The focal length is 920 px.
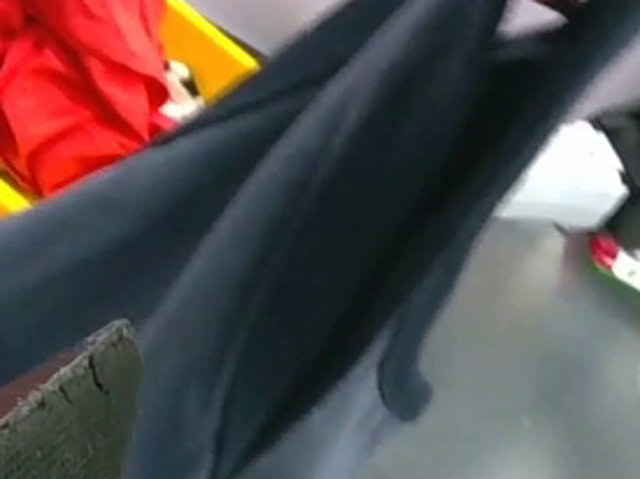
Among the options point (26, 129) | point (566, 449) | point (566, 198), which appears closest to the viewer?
point (26, 129)

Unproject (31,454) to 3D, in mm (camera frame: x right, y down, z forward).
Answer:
(-33, 25, 110)

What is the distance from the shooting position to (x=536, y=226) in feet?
2.726

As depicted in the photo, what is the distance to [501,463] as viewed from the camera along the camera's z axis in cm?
62.5

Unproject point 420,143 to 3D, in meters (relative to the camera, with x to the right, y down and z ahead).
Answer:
(0.018, -0.017, 0.162)

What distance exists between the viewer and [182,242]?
0.206 metres

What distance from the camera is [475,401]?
653mm

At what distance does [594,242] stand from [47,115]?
0.499m

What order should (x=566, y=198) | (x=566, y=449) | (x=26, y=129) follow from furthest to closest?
(x=566, y=449), (x=566, y=198), (x=26, y=129)

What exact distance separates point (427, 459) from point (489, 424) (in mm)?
70

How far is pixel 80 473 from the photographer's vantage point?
12.7 cm

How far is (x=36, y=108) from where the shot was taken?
1.774ft

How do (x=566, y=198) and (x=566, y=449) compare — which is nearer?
(x=566, y=198)

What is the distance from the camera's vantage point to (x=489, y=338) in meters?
0.703

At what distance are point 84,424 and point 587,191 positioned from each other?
52.2cm

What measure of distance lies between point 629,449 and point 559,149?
0.262m

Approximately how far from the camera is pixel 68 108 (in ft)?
1.809

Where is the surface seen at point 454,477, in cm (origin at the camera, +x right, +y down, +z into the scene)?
(9.0, 15.8, 59.8)

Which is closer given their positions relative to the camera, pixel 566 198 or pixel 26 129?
pixel 26 129

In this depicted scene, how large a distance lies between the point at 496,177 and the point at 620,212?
1.682ft

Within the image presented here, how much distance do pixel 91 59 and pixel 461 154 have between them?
419 millimetres

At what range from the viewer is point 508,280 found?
0.763 meters

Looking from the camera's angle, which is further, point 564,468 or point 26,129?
point 564,468
